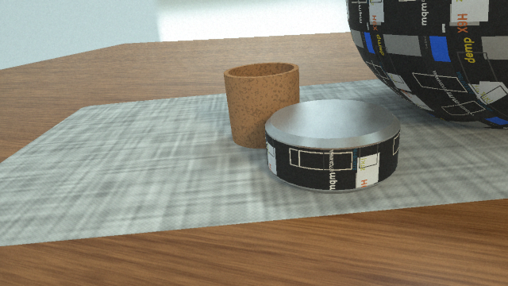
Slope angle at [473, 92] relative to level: 52°
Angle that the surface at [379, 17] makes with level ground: 83°
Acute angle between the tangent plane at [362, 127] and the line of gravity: 90°
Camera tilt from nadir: 68°
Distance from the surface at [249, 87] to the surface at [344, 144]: 9 centimeters
